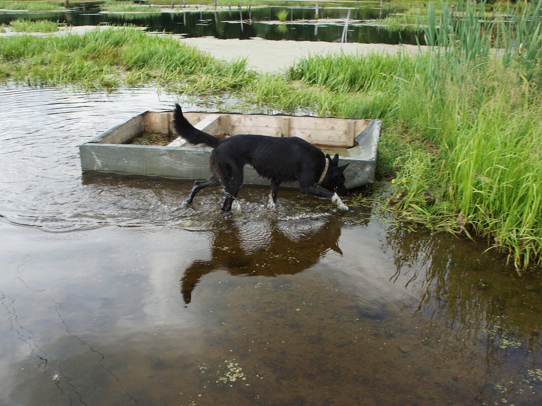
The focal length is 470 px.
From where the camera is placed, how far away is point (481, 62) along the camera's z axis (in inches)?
235

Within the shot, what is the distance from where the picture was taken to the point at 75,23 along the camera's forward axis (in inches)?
949

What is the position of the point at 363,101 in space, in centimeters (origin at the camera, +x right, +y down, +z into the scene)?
(181, -200, 907)

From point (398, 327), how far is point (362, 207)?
8.16ft

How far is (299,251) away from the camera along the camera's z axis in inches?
196

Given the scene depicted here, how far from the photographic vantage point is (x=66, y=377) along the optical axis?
3183 millimetres

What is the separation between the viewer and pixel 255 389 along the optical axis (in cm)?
307

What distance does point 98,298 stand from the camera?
4072 mm

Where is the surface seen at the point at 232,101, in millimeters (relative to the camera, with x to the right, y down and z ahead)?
(-923, -2418, 11116)

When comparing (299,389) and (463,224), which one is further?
(463,224)

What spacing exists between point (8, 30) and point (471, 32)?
19.3 meters

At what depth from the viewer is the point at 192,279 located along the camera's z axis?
4.43 metres

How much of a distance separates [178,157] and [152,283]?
261 cm

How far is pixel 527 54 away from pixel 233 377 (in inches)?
204

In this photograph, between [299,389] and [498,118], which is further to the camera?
[498,118]

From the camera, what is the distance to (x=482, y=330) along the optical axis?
3695mm

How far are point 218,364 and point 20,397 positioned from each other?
127 cm

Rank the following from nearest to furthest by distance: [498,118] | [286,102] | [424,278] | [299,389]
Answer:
[299,389] < [424,278] < [498,118] < [286,102]

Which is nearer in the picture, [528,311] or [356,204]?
[528,311]

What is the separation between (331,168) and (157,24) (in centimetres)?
2404

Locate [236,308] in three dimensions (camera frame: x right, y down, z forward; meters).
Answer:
(-0.29, 0.90, 3.94)

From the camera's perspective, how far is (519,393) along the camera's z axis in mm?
3052

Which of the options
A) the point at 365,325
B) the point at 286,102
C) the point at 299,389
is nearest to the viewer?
the point at 299,389
